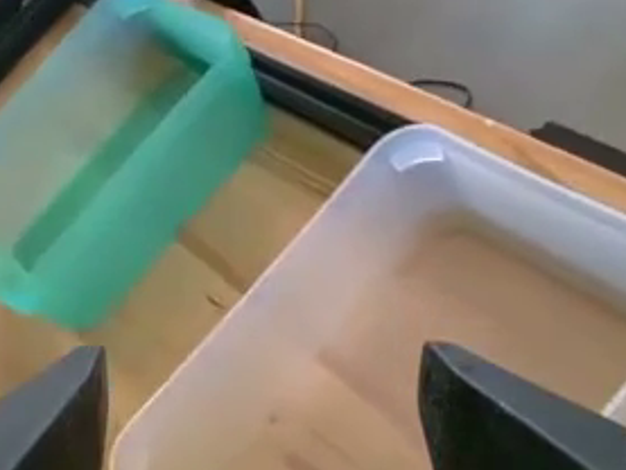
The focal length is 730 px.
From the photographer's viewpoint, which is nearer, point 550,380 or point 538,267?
point 550,380

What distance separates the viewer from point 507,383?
9.5 centimetres

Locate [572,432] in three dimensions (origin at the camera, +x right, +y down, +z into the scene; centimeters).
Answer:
(2.6, 2.0, 8.0)

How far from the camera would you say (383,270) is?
0.338 meters

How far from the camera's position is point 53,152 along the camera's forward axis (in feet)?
1.492

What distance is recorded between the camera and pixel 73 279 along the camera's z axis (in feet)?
1.199

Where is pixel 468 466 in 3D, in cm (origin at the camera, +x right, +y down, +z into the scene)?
(1.9, 2.8, 9.3)

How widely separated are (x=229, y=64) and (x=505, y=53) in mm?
1218

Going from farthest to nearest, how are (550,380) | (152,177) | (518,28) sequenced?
(518,28)
(152,177)
(550,380)

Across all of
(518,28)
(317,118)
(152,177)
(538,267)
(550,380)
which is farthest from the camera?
(518,28)

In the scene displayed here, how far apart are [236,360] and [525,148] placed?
0.164m

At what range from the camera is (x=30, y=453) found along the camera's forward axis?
6.9 centimetres

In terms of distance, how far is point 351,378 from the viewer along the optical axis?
0.325m

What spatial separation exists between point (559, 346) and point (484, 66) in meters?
1.270

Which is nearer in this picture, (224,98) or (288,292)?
(288,292)

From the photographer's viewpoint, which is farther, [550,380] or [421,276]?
[421,276]

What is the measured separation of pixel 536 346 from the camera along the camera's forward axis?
0.995ft

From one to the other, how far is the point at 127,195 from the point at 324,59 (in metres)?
0.137

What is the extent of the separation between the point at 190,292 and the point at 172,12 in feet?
0.526

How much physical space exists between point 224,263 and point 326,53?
13.7 centimetres

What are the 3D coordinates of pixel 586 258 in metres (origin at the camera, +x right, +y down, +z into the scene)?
(0.101, 0.009, 0.295)

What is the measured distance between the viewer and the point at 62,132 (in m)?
0.454

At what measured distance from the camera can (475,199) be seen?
1.060 ft
